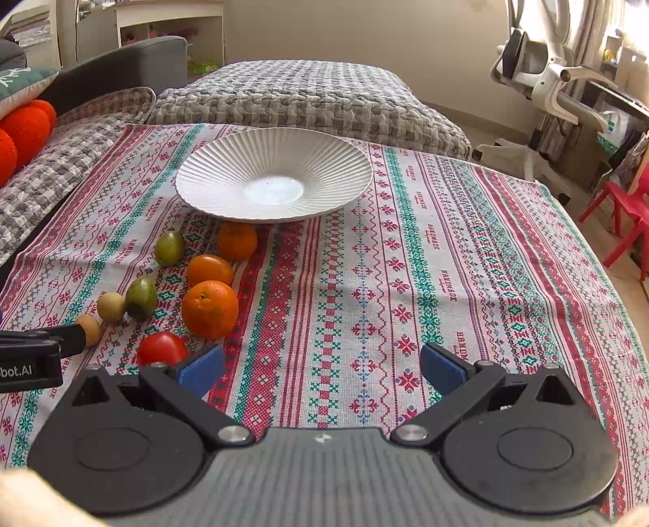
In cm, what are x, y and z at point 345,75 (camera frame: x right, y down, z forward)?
(5.7, -47.3, 59.9)

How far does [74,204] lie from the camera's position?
299 millimetres

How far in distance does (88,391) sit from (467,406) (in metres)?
0.103

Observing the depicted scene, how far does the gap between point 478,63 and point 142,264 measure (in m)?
2.129

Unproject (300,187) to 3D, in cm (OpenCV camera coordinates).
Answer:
(-2.4, -10.0, 33.6)

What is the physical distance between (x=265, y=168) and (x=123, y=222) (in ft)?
0.607

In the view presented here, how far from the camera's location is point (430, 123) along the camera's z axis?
0.463 metres

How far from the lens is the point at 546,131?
1.081 m

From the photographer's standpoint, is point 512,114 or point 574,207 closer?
point 574,207

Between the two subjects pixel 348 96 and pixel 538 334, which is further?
pixel 348 96

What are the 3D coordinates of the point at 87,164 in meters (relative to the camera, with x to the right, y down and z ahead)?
(-0.376, -0.178, 0.350)

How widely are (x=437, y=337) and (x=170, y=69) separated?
72.1 centimetres

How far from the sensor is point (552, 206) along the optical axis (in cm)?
40.7

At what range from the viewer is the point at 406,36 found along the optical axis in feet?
4.475

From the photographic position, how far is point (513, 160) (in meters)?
1.197

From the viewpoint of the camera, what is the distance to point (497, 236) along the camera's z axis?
32.1 centimetres

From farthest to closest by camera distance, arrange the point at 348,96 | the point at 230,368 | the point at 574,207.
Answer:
1. the point at 574,207
2. the point at 348,96
3. the point at 230,368

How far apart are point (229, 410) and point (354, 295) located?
127mm

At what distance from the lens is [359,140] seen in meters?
0.442

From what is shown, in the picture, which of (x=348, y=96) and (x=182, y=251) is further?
(x=348, y=96)

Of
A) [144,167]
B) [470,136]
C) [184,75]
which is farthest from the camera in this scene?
[470,136]

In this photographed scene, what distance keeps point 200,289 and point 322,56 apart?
6.314 feet

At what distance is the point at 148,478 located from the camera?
0.037 meters
